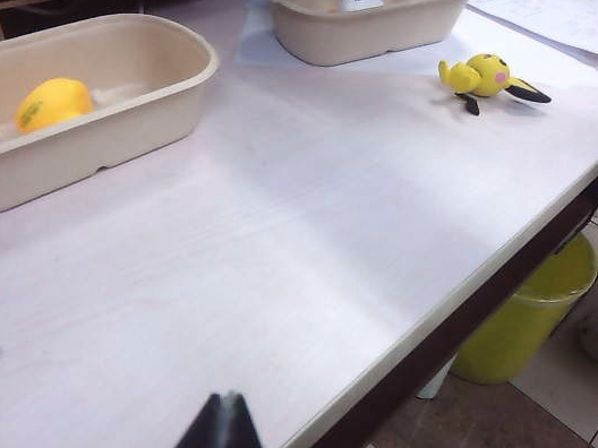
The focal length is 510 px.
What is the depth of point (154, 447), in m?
0.19
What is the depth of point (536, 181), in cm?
31.1
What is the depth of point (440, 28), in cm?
43.2
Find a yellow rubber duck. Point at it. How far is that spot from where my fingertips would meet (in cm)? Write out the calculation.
Where the fingertips would meet: at (228, 411), depth ~ 9.5 cm
Yellow rubber duck: at (59, 100), depth ~ 30.0 cm
Ahead = object depth - fingertip depth = 30.0 - 9.5 = 20.5 cm
Right of the fingertips ~ -11.8 cm
Down from the fingertips ~ -10.0 cm
Total distance = sqrt(ahead**2 + right**2 + down**2) = sqrt(20.5**2 + (-11.8)**2 + (-10.0)**2) = 25.7 cm
